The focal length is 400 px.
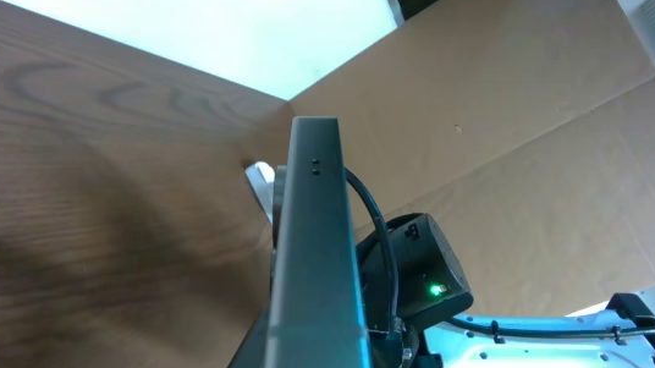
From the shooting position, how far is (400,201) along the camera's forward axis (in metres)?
1.033

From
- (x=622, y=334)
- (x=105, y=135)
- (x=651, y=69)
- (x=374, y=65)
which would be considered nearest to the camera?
(x=622, y=334)

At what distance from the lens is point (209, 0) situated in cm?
59.1

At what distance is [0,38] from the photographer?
39.0 centimetres

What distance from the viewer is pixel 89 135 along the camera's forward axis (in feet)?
1.424

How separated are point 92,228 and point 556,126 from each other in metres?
0.929

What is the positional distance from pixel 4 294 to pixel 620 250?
3.465 feet

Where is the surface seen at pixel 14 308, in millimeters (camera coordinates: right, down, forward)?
(-231, 92, 283)

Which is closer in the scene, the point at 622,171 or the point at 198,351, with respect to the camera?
the point at 198,351

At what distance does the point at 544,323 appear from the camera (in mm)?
325

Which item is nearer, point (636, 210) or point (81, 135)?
point (81, 135)

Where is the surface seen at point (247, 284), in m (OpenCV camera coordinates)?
(-0.114, 0.142, 0.558)

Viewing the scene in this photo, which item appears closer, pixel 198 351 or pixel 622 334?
pixel 622 334

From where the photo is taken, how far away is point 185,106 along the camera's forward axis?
0.648m

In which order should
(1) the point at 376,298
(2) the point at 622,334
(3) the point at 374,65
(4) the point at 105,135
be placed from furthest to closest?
(3) the point at 374,65
(4) the point at 105,135
(2) the point at 622,334
(1) the point at 376,298

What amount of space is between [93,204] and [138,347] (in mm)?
147

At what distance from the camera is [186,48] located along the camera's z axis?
0.667m

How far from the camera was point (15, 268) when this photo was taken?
29.7 centimetres

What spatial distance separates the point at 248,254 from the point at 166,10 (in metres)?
0.375

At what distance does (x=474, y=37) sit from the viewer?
962mm

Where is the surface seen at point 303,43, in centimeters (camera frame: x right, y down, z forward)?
(-5.3, -30.8, 87.2)

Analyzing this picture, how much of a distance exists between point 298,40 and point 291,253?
32.77 inches

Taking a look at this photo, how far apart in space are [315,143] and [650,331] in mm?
348
